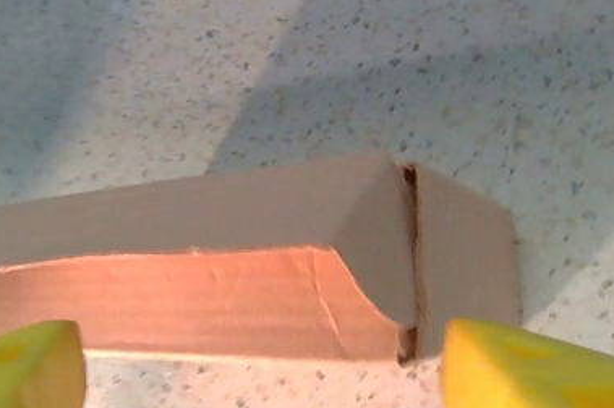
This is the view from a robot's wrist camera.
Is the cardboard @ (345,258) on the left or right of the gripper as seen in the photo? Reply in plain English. In this image, the cardboard @ (345,258) sits on the gripper's right.
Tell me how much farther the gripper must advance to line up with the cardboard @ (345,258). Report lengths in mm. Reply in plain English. In the pointing direction, the distance still to close between the jaws and the cardboard @ (345,258) is 19 millimeters.
